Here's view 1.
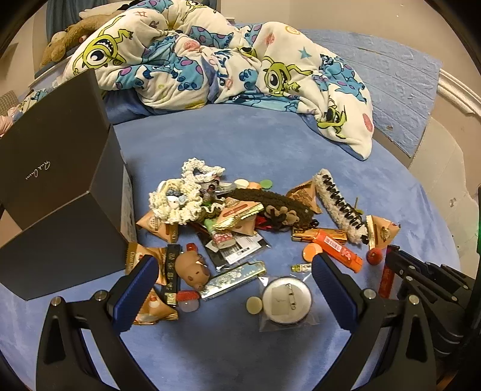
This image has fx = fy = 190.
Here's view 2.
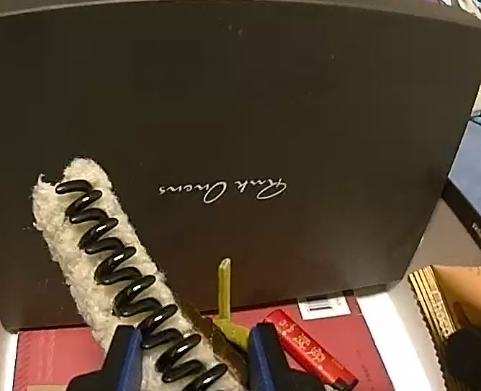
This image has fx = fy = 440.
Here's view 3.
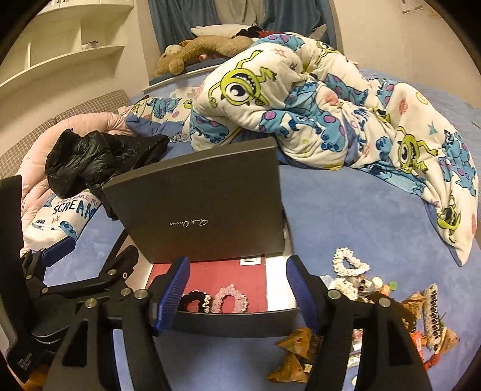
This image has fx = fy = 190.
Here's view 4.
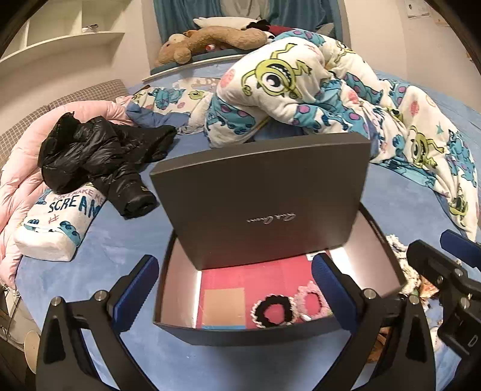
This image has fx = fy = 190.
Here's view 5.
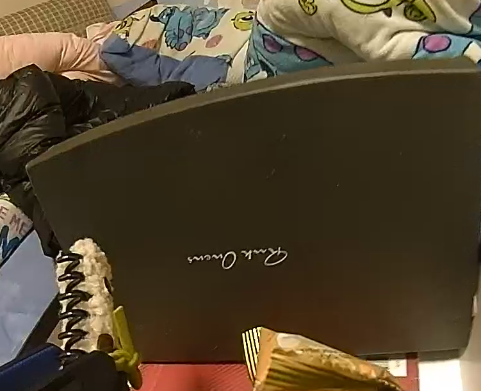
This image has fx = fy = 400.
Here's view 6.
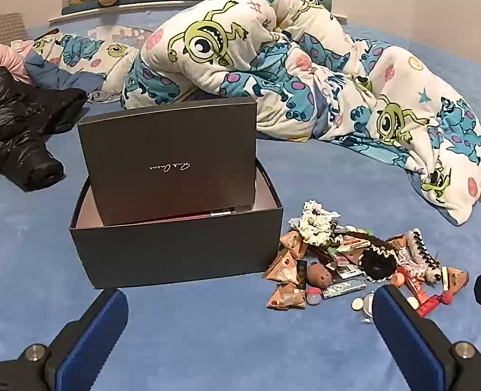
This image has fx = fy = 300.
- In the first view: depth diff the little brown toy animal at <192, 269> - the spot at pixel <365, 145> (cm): -17.6
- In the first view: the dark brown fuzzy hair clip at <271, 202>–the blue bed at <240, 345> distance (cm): 16.9
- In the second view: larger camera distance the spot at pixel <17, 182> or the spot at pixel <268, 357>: spot at pixel <17, 182>
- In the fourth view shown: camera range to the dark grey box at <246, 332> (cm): 15.2
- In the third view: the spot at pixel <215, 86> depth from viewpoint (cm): 51.0
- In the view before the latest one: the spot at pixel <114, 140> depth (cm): 24.3
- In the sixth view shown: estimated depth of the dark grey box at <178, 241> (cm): 40.4
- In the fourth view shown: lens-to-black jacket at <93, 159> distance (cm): 50.1
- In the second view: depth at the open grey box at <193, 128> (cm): 21.5
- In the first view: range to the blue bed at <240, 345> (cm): 14.6
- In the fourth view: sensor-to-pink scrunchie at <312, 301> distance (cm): 25.2
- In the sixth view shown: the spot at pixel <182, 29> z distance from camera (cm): 74.6
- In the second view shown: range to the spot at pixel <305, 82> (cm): 21.4
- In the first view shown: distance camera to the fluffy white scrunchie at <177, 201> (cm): 21.6
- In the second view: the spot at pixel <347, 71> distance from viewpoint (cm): 21.5
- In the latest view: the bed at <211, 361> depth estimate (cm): 34.0
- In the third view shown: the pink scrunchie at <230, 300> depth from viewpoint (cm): 29.4
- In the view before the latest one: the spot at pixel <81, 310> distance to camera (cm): 18.5
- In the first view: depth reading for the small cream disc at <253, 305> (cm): 17.1
